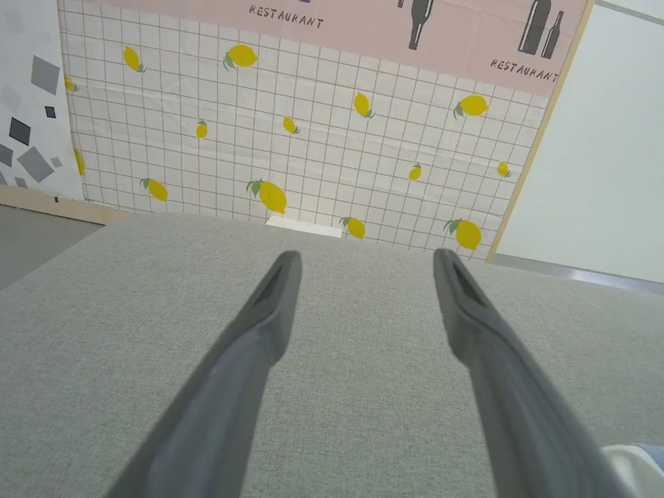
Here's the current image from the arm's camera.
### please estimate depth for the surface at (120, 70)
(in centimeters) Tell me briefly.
The surface at (120, 70) is at a depth of 88 centimeters.

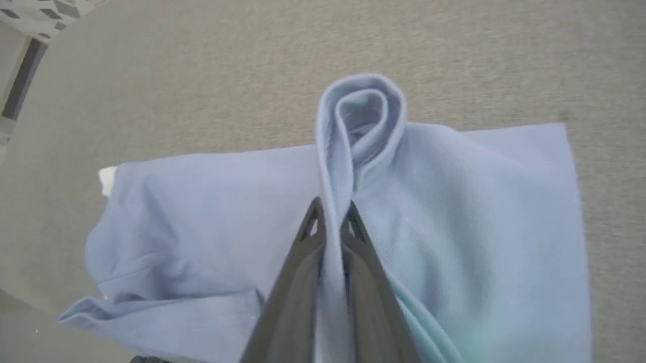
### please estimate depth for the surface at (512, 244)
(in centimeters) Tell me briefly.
The surface at (512, 244) is at a depth of 12 centimeters.

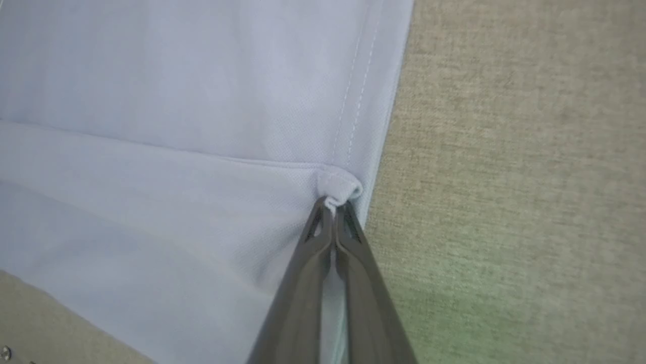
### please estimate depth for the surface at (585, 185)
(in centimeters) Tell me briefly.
The surface at (585, 185) is at a depth of 8 centimeters.

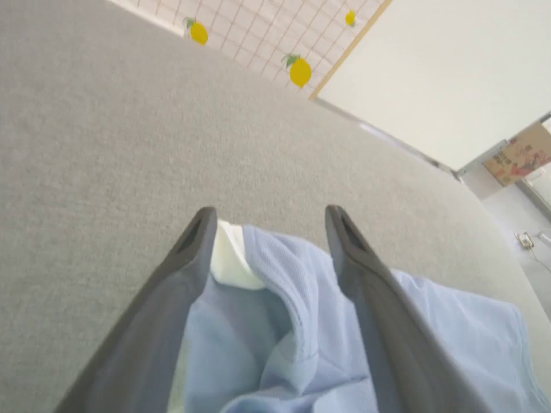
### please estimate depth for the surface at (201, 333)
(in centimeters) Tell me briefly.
The surface at (201, 333) is at a depth of 17 centimeters.

